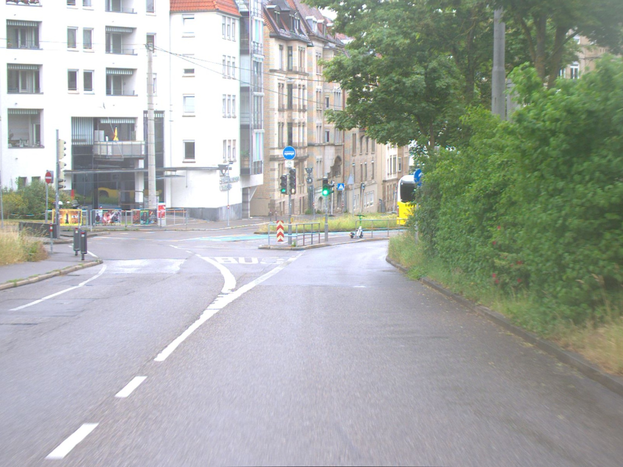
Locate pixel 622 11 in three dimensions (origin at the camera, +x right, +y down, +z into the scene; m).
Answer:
(4.94, -3.51, 21.12)

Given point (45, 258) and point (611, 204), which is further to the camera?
point (45, 258)

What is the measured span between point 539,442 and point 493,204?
534 inches

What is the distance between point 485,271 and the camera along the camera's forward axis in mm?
23702

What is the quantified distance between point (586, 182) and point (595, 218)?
0.52m

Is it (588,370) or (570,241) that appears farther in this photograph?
(570,241)

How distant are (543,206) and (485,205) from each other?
6064 mm

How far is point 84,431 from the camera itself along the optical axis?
9.90 metres

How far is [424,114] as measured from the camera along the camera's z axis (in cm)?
4124

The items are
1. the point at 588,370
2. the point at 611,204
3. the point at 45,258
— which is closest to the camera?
the point at 588,370

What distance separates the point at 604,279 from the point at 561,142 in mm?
1989

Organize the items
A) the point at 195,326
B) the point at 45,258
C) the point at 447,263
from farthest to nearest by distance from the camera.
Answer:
the point at 45,258
the point at 447,263
the point at 195,326

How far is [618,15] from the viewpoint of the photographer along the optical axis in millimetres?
21112

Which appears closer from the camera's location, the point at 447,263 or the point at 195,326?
the point at 195,326

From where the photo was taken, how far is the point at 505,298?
21231 millimetres

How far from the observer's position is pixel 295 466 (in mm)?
8486

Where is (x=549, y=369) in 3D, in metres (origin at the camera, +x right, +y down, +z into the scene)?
(2.44, 1.39, 13.69)

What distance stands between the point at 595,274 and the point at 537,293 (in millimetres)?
6166

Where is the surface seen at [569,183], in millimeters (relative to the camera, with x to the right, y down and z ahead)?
(3029, -591, 15657)

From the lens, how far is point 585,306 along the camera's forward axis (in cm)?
1485

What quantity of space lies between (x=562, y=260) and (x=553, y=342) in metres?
0.96

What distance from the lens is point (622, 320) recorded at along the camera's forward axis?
14.4 meters

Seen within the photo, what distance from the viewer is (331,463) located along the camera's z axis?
855 centimetres
